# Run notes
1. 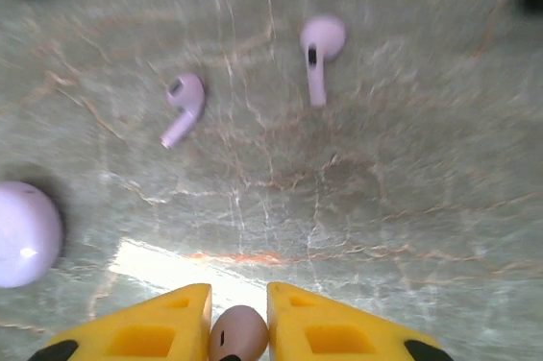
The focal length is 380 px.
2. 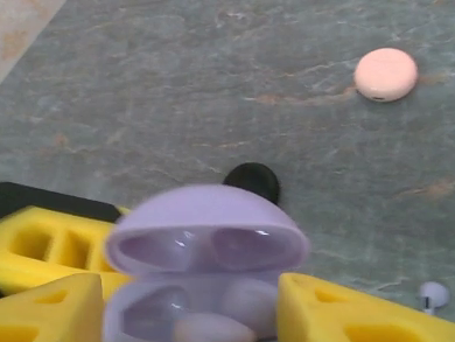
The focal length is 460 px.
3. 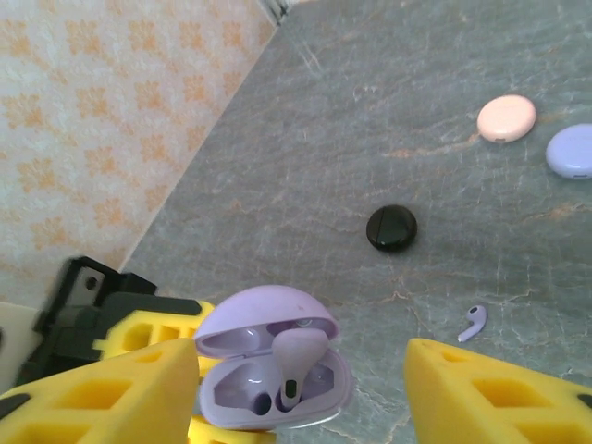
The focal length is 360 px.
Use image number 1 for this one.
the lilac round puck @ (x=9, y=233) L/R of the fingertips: left
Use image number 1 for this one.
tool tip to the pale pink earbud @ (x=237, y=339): 1.1 cm
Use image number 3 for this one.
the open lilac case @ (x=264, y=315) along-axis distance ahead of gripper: 1.8 cm
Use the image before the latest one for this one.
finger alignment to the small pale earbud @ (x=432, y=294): right by 15.5 cm, then down by 15.3 cm
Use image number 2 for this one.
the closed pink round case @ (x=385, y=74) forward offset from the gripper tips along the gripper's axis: 28.9 cm
